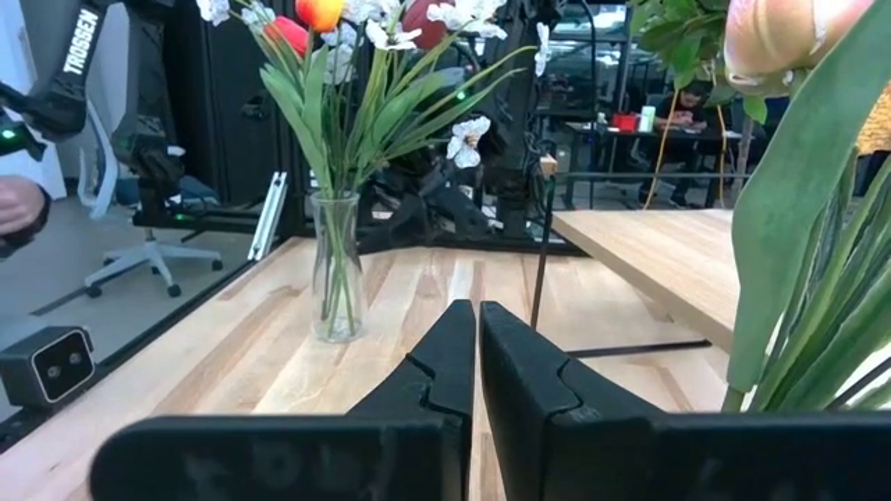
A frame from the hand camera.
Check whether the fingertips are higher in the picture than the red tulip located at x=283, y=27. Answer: no
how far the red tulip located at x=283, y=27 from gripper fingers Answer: 34.6 cm
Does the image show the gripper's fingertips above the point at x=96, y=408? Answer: yes
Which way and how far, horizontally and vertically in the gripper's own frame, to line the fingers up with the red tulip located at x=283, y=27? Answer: 13.9 cm left and 9.4 cm up
